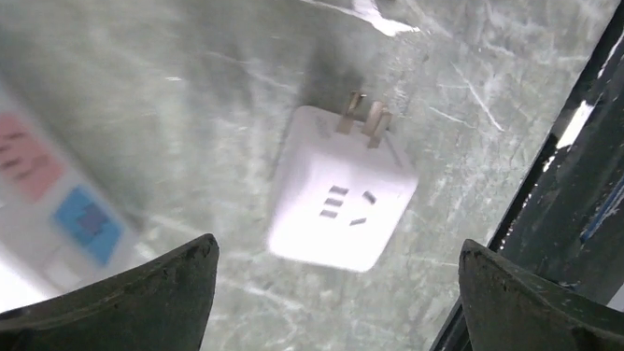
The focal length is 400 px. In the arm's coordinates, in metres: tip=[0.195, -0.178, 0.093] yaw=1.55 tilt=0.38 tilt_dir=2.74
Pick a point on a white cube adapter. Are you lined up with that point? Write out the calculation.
White cube adapter: at (346, 175)
Spot straight below the gripper: (331, 202)
Error right in the image ≈ 0.006 m
Error up in the image ≈ 0.013 m
Image right, in the arm's axes = (cos(yaw), sin(yaw)) = (cos(1.55), sin(1.55)) = (0.021, 1.000)
Image up, in the arm's axes = (-sin(yaw), cos(yaw)) = (-1.000, 0.021)
Move = error right × image right + error up × image up = 0.006 × (0.021, 1.000) + 0.013 × (-1.000, 0.021) = (-0.013, 0.006) m
Target = tip + move = (0.195, -0.178) + (-0.013, 0.006) = (0.182, -0.172) m
Length of the move = √((-0.013)² + 0.006²) = 0.014 m
Lined up (within 0.02 m)? 0.014 < 0.02, so yes
